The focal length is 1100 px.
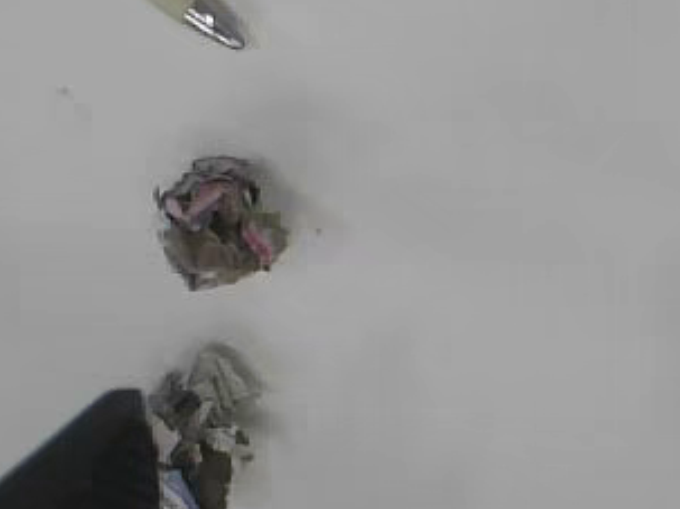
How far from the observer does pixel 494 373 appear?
31.5cm

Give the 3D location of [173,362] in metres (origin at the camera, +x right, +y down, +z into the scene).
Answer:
(-0.048, 0.031, 0.329)

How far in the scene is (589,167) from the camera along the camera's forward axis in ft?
0.971

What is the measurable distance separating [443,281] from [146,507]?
200mm

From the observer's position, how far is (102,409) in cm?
11.6

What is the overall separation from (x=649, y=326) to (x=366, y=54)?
10.9 centimetres

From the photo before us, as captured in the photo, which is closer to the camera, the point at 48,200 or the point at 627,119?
the point at 627,119

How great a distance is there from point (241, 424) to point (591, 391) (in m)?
0.102

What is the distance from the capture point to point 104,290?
1.072 ft

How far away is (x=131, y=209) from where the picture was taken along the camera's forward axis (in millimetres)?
320

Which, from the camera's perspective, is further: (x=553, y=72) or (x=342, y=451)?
(x=342, y=451)

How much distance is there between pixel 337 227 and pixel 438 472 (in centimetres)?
7.8

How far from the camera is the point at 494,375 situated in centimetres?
31.5

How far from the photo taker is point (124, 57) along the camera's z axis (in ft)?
1.014

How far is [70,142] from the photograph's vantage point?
1.042ft

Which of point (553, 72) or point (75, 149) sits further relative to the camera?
point (75, 149)

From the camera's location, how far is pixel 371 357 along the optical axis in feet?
1.048

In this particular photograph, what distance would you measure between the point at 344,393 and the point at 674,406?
0.095 metres

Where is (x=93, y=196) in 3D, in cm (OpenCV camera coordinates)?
(-6.9, -1.7, 32.0)

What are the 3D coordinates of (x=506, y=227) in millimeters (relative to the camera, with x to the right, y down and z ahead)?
(46, -7, 304)

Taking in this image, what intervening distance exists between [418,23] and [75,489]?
0.710 feet
